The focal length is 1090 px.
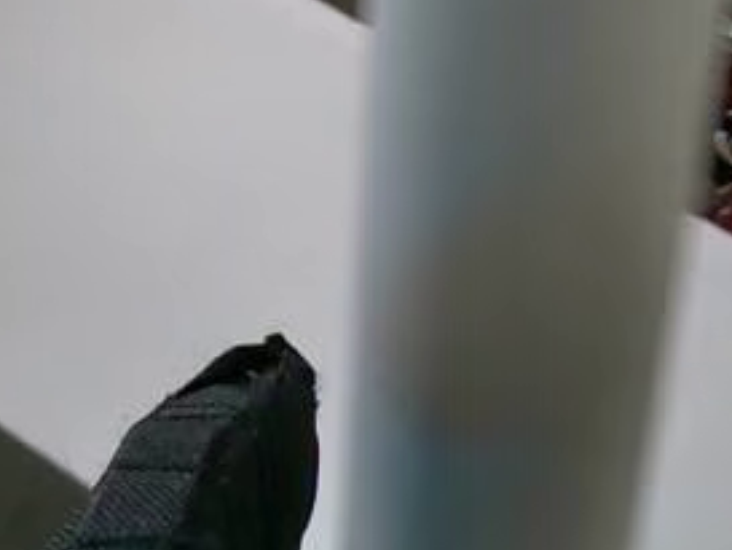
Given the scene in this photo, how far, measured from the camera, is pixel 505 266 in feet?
0.263

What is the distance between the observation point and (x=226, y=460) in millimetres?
80

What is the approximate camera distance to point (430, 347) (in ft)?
0.279

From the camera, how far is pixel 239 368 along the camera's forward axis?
0.094m

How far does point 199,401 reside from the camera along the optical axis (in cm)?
8.8

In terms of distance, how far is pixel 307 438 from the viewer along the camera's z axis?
0.313 feet

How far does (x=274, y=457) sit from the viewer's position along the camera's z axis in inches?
3.42

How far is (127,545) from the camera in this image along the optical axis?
0.072 metres

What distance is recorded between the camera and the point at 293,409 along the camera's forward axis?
92 millimetres
